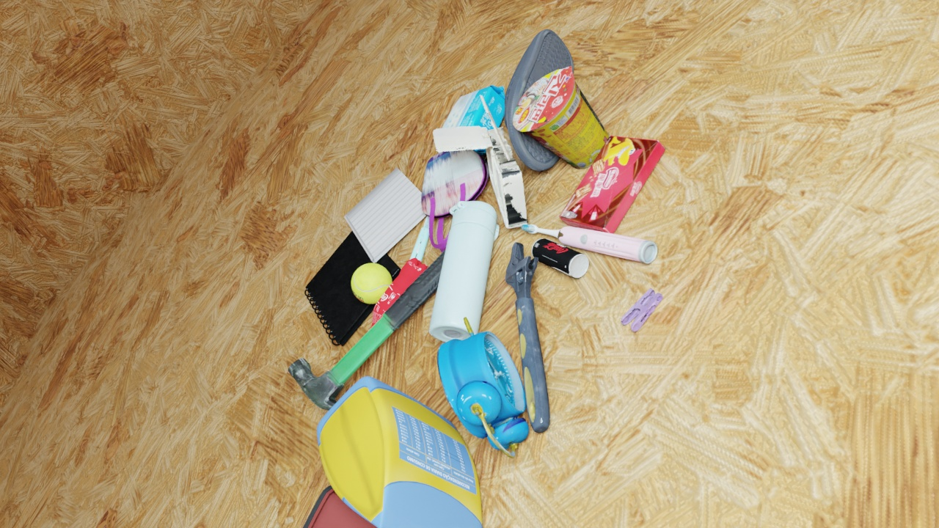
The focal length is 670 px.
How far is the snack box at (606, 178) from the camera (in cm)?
86.0
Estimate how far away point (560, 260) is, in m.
0.831
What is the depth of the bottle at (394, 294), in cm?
104.3
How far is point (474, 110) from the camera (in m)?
1.115
